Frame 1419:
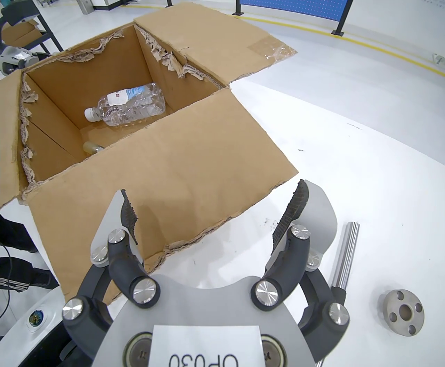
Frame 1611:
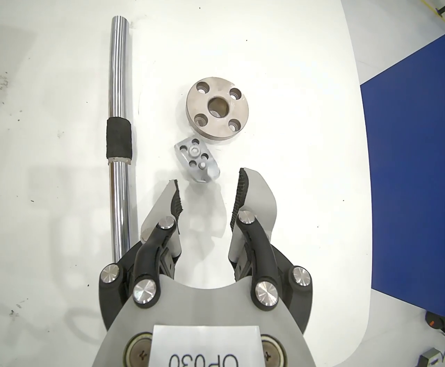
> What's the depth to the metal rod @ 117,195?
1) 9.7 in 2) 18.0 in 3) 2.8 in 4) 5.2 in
4)
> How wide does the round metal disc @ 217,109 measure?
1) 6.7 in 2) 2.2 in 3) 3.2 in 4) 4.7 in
2)
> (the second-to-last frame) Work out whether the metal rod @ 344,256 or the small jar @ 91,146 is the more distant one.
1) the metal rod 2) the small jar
2)
